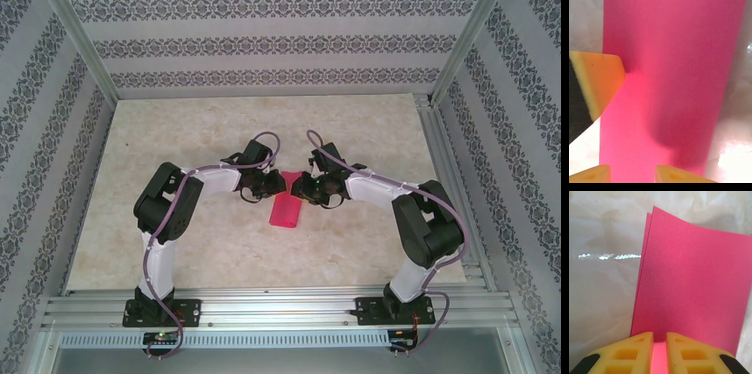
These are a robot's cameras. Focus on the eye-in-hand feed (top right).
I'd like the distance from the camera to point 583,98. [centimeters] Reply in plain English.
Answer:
The camera sees point 583,98 at a depth of 9.3 centimeters.
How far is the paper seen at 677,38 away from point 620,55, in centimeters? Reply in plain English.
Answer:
A string stretched from the paper seen at 677,38 to point 620,55 would measure 4.0 centimeters.
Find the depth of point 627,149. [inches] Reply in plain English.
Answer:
The z-distance from the camera to point 627,149 is 5.9 inches.
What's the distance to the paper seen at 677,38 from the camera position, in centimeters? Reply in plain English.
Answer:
The z-distance from the camera to the paper seen at 677,38 is 11.5 centimeters.
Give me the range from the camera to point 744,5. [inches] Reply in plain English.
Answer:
From the lens, point 744,5 is about 3.9 inches away.
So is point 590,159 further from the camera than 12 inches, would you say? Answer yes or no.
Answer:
no
